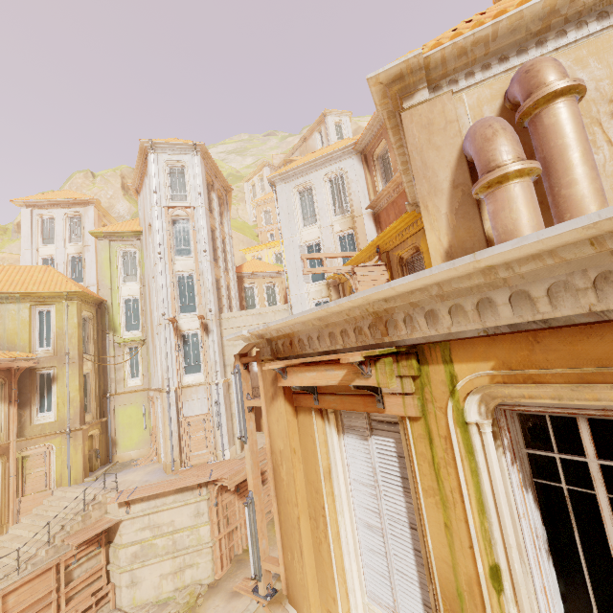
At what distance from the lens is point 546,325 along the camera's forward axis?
2156 mm

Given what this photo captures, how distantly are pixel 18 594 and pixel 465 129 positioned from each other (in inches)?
816

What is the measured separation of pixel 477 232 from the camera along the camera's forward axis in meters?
4.64

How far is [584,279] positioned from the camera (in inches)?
76.6

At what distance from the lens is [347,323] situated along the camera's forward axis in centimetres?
372

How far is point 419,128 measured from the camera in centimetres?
513

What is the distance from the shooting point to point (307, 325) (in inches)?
162

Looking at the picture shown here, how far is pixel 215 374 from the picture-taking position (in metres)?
18.8

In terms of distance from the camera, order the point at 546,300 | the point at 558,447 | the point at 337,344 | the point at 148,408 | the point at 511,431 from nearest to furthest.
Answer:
the point at 546,300
the point at 558,447
the point at 511,431
the point at 337,344
the point at 148,408

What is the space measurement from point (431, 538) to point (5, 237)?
56.6 metres

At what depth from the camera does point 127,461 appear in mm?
21219

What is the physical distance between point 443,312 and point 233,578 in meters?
18.8

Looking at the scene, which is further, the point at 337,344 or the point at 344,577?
the point at 344,577

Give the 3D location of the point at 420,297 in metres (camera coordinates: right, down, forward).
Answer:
(1.02, -0.08, 2.74)

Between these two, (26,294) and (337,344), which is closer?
(337,344)

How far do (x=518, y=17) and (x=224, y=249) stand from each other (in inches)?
903

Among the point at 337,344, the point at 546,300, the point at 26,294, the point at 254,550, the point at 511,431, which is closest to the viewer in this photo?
the point at 546,300

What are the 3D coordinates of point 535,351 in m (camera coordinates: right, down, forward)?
(1.74, 0.34, 2.33)

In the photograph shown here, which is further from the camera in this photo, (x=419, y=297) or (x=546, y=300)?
(x=419, y=297)

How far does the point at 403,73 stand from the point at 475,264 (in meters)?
4.67

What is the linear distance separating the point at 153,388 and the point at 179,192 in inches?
522

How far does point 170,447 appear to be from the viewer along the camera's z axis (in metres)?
17.2

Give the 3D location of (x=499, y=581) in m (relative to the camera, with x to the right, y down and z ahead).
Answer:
(1.68, 2.40, 2.67)
